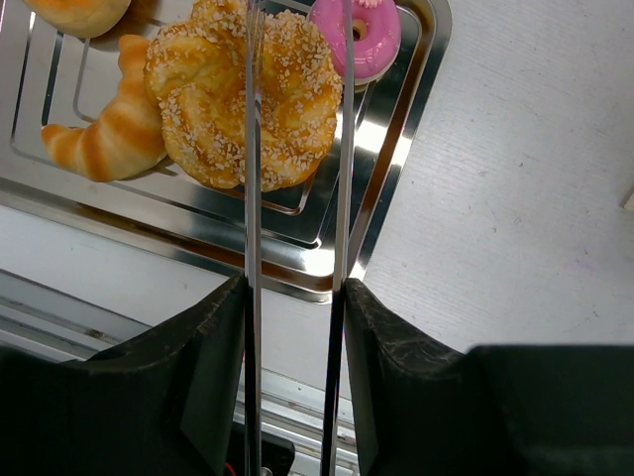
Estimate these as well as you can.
Question: Find the left/right offset of the seeded bread at (203,99) relative to the tips of the gripper. (Unit: centimetres) No need to be exact.
Answer: 6 left

Question: Exercise: find the lateral displacement from the fingertips to the tray at (391,189). (Unit: centimetres) No need to be exact.
Answer: 7 right

Question: Given the gripper's current pointing direction, how far ahead of the fingertips is the tray at (391,189) (centimetres)? No need to be exact. Leave out the unit.
Answer: 15

Question: With 20 cm more along my pointing direction, would I still be short of the seeded bread at (203,99)? Reply YES or NO.
Answer: NO

